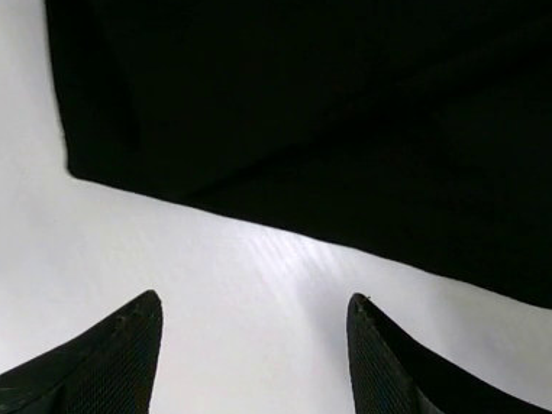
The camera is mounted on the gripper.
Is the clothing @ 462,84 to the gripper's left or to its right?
right
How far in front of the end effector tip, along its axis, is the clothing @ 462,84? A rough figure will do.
7 cm
